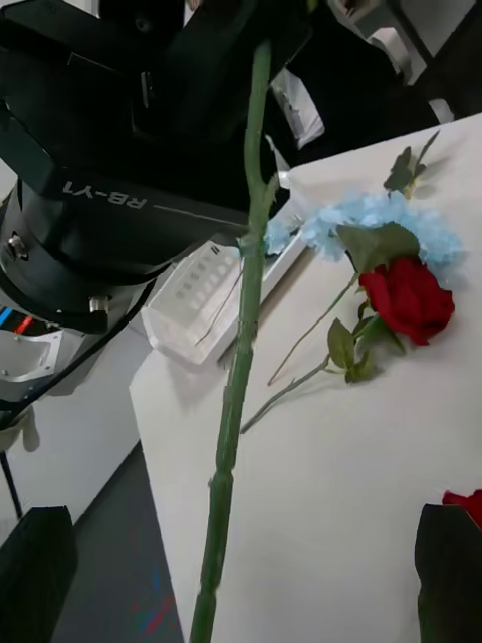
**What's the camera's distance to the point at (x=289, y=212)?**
Roughly 0.738 m from the viewpoint.

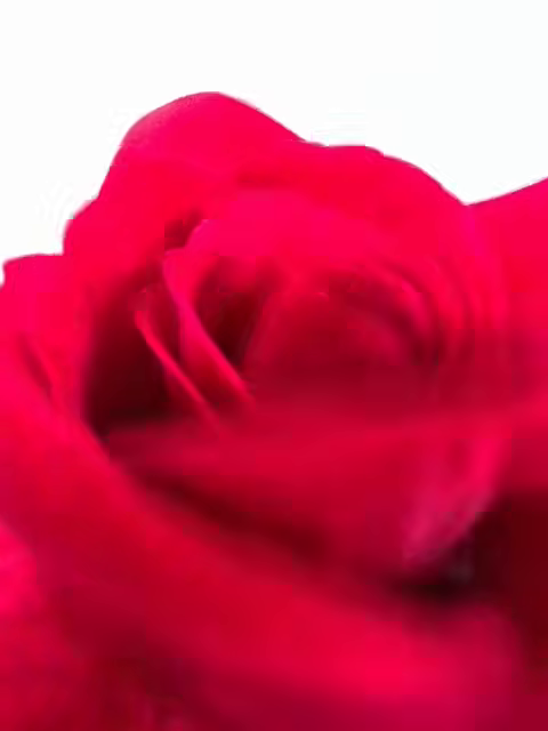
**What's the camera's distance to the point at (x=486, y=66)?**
Roughly 0.249 m from the viewpoint.

